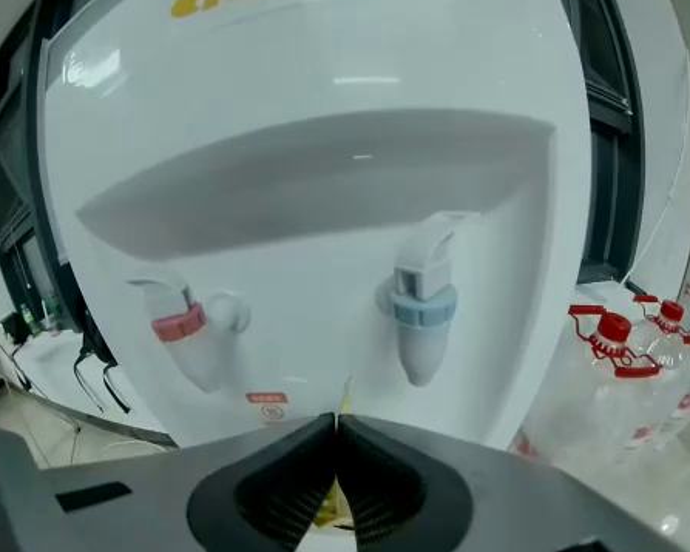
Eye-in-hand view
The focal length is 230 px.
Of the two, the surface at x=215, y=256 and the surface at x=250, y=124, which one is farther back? the surface at x=215, y=256
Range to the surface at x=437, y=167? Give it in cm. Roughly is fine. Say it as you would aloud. ten centimetres
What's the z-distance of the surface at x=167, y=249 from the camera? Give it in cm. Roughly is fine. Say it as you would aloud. twelve centimetres
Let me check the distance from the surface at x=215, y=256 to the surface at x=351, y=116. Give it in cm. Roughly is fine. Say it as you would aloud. ten centimetres
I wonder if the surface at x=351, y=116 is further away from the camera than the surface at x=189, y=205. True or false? false
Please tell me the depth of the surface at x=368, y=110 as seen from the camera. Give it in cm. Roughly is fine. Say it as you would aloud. nine centimetres
